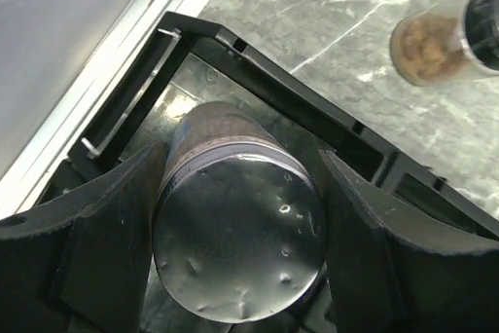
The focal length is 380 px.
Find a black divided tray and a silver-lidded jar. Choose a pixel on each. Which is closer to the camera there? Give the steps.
Black divided tray: pixel (372, 157), depth ≈ 24.7 cm
Silver-lidded jar: pixel (239, 220), depth ≈ 11.1 cm
Depths: 11.1 < 24.7
Closer: silver-lidded jar
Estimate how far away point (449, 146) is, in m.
0.34
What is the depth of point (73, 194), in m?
0.10
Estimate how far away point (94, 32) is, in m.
0.29
